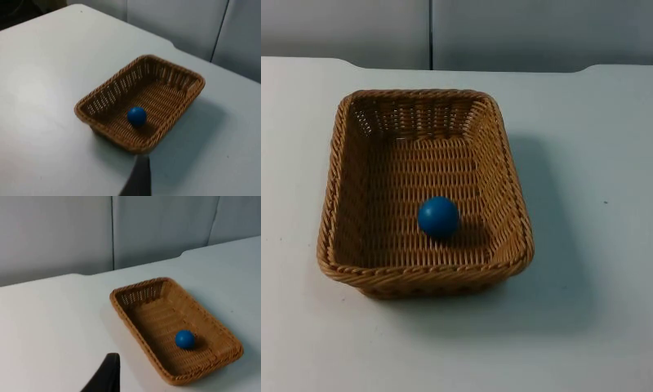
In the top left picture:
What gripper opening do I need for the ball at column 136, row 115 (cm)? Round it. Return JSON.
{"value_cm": 4}
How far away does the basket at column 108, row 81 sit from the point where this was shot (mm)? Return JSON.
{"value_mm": 589}
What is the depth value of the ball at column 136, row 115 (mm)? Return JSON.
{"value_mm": 538}
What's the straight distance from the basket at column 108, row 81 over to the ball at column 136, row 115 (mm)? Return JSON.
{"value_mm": 114}
